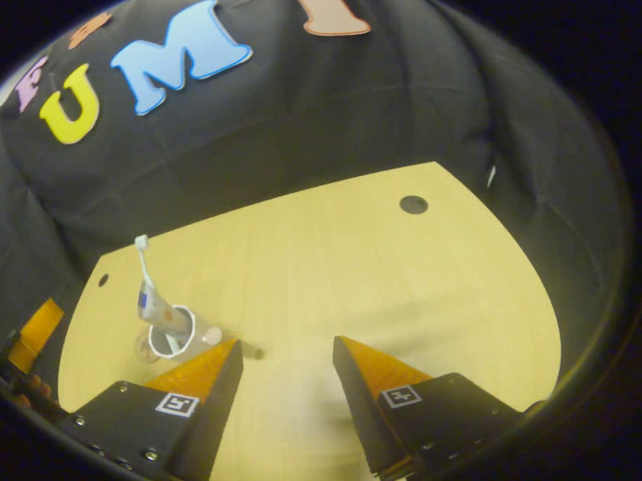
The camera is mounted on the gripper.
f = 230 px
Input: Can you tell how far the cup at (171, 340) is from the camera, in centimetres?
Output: 19.0 cm.
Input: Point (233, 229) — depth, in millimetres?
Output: 462 mm.
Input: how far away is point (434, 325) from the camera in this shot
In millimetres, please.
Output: 242 mm.
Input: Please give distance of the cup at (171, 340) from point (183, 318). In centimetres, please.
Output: 3.9 cm.
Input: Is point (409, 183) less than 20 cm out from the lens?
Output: No.
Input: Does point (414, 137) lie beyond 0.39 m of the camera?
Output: Yes.
